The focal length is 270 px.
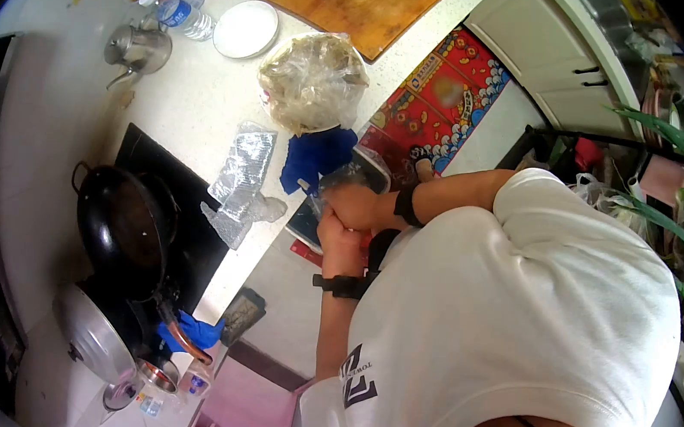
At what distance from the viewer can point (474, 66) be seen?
1136 mm

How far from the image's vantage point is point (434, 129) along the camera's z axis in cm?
124.6

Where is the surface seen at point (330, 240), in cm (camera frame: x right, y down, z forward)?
(-1.9, 4.7, 45.3)

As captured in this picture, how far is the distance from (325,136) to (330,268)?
0.248 m

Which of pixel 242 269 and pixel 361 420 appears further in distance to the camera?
pixel 242 269

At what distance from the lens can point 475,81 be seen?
3.785 feet

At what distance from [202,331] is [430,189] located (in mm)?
746

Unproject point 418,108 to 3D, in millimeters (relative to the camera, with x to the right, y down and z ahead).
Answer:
(382, -530, 1213)

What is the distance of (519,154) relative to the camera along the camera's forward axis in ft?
3.943

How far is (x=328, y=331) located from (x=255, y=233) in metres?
0.284

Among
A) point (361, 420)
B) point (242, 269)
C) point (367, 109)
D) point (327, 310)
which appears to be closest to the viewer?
point (361, 420)

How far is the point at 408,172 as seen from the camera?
4.227 feet

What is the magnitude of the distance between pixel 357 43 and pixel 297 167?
0.282 m

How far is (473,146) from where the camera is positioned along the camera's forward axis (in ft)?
4.157

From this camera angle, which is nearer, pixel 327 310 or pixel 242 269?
pixel 327 310

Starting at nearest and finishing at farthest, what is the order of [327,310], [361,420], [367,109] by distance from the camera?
[361,420] < [327,310] < [367,109]

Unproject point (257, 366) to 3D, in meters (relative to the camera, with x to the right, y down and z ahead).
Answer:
(-0.780, 1.399, 2.066)

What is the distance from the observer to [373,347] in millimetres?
226

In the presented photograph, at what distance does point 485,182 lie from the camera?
0.302 m

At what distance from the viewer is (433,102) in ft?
3.970

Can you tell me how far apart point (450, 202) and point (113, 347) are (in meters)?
0.822

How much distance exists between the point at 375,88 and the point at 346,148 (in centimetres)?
13.9
